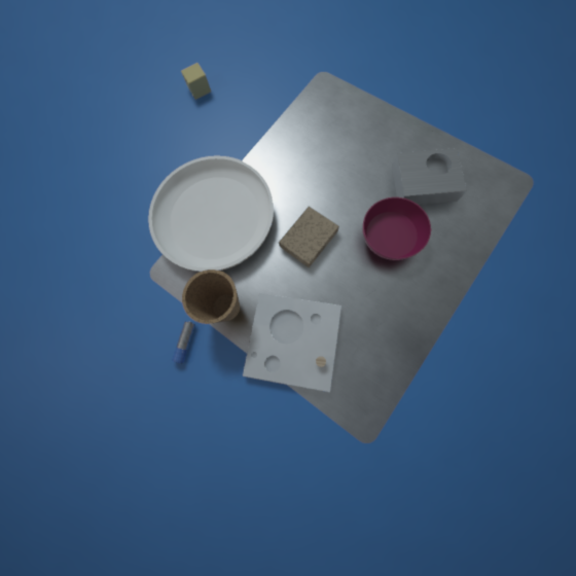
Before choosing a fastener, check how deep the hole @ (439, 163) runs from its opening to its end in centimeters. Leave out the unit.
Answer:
1
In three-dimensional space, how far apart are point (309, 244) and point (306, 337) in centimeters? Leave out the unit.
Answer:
12
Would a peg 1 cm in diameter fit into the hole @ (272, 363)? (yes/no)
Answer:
Yes.
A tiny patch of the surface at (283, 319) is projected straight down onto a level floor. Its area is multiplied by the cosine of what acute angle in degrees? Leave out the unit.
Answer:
0
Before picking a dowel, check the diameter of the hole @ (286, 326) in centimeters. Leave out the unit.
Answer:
4
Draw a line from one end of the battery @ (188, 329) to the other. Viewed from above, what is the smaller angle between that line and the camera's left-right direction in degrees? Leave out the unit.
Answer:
76
